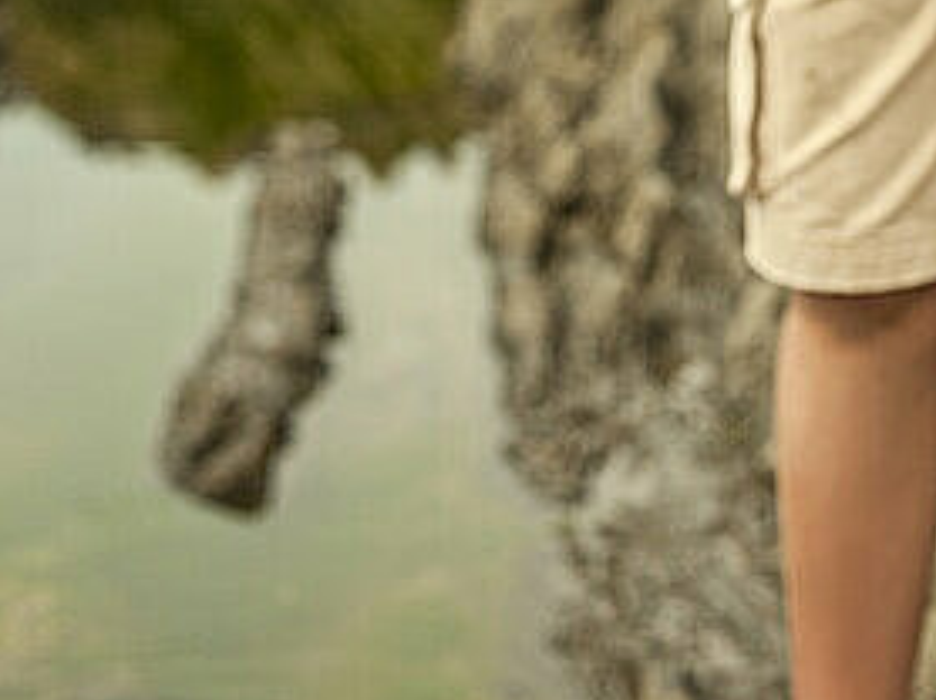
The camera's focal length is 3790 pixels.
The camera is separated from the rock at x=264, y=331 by 9.2 feet.
